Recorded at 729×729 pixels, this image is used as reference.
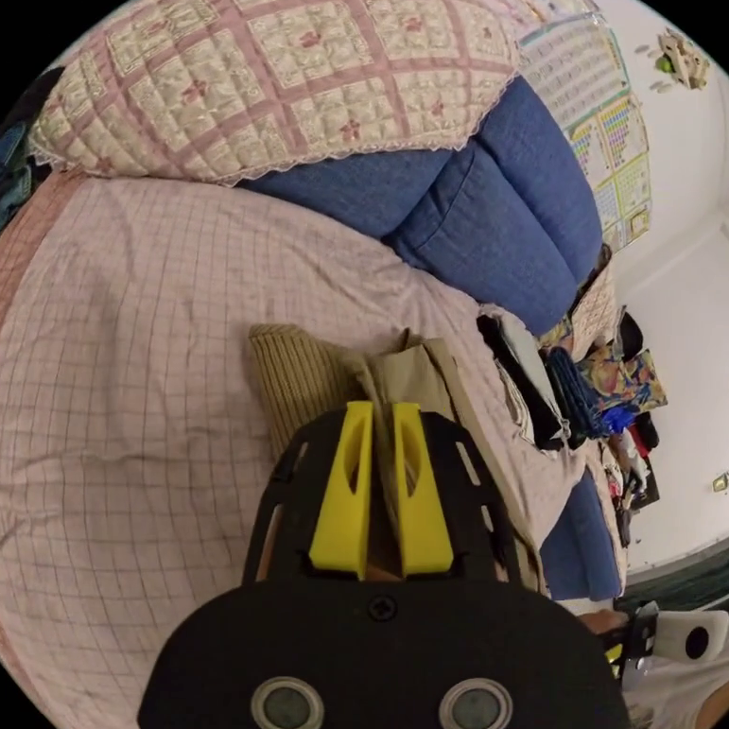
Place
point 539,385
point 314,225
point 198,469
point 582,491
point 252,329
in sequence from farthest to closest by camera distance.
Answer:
point 582,491 → point 539,385 → point 314,225 → point 252,329 → point 198,469

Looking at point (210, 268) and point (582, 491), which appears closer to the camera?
point (210, 268)

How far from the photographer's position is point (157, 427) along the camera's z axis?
0.877 ft

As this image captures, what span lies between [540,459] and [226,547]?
42.23 inches

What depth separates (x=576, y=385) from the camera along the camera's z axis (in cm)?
129.8

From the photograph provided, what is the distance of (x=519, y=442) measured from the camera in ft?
2.64

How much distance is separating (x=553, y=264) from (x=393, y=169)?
45.72 inches

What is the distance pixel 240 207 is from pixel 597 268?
2.56 meters

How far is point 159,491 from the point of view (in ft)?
0.76

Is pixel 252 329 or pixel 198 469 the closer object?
pixel 198 469

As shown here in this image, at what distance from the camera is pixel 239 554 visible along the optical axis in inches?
9.61

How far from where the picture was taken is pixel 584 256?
4.495 ft

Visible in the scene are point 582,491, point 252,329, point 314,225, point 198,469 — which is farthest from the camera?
point 582,491

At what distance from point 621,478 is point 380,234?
333.5cm

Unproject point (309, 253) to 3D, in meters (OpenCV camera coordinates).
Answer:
(-0.133, -0.267, 0.614)

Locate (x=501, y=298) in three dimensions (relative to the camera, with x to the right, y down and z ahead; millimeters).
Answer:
(679, -352, 1216)

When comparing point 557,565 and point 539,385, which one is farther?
point 557,565

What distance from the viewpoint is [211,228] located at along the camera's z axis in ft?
1.54

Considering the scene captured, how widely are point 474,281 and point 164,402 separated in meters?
1.14

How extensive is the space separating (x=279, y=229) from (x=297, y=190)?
13.5 centimetres

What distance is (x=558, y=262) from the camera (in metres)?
1.27

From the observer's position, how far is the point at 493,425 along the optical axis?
75.0 cm

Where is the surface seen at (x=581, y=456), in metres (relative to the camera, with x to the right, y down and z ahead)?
(1.586, 0.621, 1.453)
